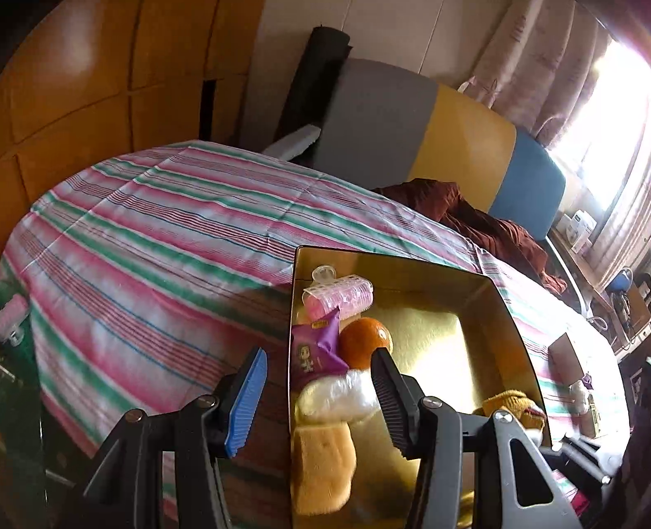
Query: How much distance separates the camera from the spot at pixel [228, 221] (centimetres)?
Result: 34.5
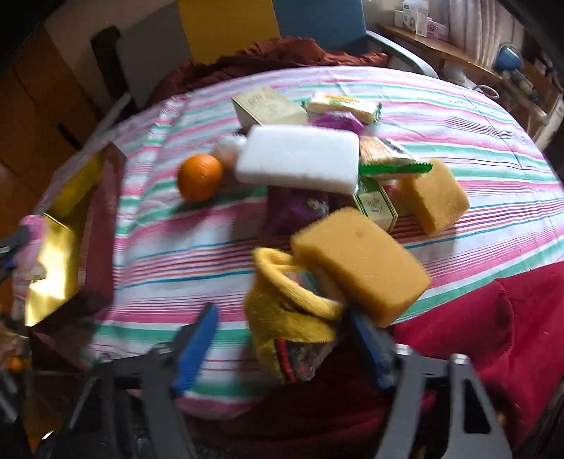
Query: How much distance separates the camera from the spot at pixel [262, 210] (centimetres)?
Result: 20.4
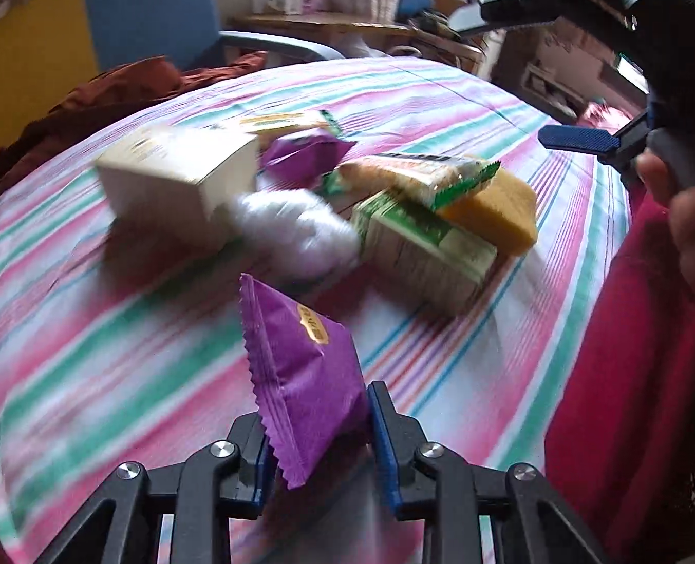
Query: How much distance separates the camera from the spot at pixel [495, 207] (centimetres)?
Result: 17.4
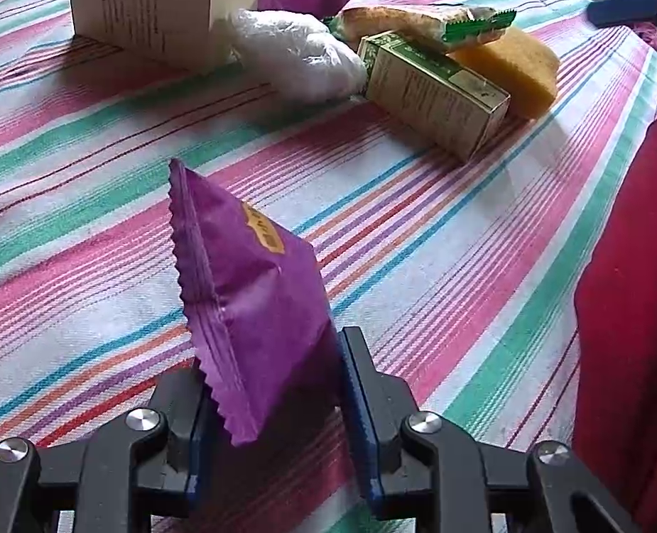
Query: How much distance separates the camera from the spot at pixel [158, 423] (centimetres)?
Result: 7.6
